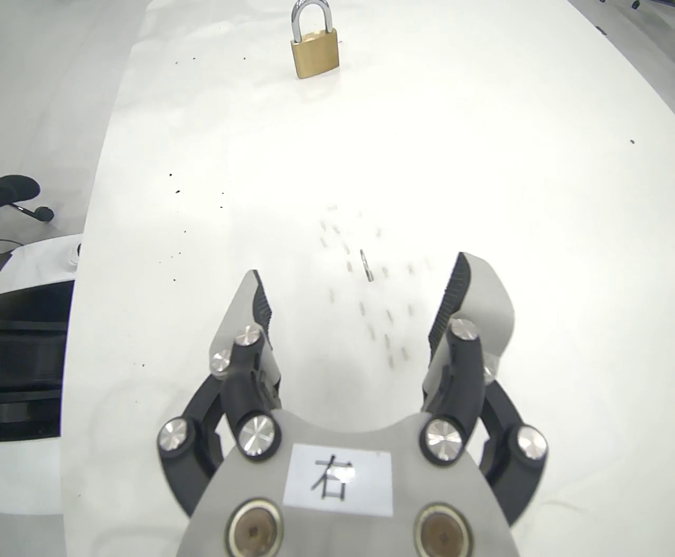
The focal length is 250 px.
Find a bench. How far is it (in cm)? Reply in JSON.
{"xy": [474, 131], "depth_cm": 20.6}
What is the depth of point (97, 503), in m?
0.14
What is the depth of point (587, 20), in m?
0.26
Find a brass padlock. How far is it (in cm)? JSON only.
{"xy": [314, 46], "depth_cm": 22.8}
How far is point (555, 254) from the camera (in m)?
0.17
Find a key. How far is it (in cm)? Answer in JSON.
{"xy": [366, 265], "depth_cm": 17.1}
